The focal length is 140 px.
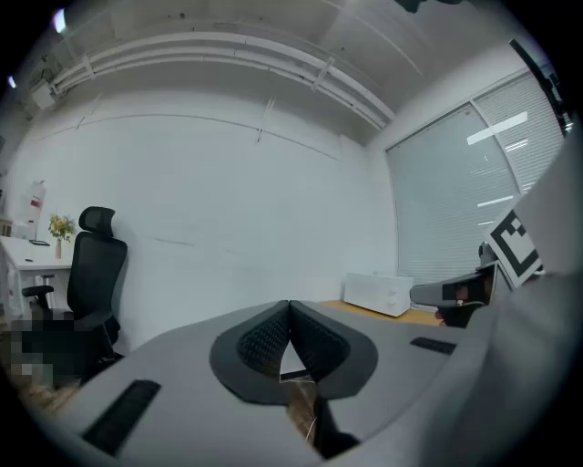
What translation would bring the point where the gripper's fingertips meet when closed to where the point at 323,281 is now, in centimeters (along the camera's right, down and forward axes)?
(24.8, 32.2, 92.4)

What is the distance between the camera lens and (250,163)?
2.978ft

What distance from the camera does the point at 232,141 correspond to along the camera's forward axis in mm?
869

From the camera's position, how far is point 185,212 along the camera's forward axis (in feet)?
2.324

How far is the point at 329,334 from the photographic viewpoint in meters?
0.066

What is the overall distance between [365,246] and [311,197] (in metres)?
0.749

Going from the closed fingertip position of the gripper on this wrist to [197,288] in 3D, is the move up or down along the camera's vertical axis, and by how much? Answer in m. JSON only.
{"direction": "down", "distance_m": 0.271}

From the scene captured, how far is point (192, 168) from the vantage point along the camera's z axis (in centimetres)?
74.4

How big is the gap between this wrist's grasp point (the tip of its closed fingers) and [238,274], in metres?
0.788

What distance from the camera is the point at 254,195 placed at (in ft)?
2.937

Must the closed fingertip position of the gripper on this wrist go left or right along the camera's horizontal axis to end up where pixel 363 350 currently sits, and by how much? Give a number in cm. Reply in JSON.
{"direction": "right", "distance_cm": 2.3}

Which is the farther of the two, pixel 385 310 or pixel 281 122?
pixel 281 122

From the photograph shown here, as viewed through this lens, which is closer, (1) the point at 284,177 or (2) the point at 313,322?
(2) the point at 313,322

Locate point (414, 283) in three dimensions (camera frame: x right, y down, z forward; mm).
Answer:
(1002, 404, 866)

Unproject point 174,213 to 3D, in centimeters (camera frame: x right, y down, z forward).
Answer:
(-70.4, -12.0, 67.9)

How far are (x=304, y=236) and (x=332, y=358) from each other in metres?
0.954

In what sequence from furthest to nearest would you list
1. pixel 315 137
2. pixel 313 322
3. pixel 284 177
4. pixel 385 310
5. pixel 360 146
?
pixel 360 146 → pixel 315 137 → pixel 284 177 → pixel 385 310 → pixel 313 322

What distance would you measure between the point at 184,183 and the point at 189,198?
4.37 inches

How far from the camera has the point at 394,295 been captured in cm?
68.8

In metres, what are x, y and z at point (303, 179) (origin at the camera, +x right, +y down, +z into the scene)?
(0.102, -0.445, 1.071)

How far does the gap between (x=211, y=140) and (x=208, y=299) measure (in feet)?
3.544

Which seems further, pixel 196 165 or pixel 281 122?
pixel 281 122

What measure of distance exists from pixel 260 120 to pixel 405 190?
1459mm

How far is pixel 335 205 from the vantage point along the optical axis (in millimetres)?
1170

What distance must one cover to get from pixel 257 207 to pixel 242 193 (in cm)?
13.4

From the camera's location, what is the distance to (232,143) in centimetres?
86.9

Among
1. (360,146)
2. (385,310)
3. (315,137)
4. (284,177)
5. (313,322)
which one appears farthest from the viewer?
(360,146)
